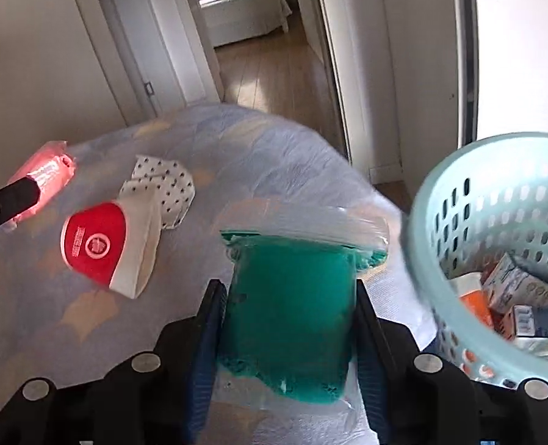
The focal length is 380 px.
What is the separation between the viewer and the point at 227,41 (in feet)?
11.38

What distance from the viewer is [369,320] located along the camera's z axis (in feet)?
0.31

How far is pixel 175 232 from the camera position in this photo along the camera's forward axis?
30.7 centimetres

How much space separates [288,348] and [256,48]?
3.62m

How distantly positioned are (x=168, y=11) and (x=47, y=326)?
7.660ft

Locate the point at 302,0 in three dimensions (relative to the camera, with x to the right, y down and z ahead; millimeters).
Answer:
(221, -1812, 2694)

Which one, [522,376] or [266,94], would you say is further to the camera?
[266,94]

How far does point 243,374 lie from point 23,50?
1041mm

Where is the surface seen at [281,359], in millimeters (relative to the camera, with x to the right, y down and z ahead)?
(2, 37, 96)

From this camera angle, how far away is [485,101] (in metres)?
0.57

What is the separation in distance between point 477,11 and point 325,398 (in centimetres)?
61.5

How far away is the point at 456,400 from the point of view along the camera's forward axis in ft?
0.21

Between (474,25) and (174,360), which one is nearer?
(174,360)

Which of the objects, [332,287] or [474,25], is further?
[474,25]

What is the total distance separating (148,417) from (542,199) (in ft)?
1.37

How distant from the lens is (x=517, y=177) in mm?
328

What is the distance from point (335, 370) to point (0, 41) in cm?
101.2

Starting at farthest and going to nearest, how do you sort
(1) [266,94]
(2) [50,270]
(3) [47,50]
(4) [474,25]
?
(1) [266,94] → (3) [47,50] → (4) [474,25] → (2) [50,270]

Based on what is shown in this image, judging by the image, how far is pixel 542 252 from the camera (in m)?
0.37

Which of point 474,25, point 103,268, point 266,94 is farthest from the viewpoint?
point 266,94

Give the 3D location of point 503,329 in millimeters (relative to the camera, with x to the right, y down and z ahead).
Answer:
(231, 112, 319)

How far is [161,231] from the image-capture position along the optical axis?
0.31 m

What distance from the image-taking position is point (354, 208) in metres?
0.27
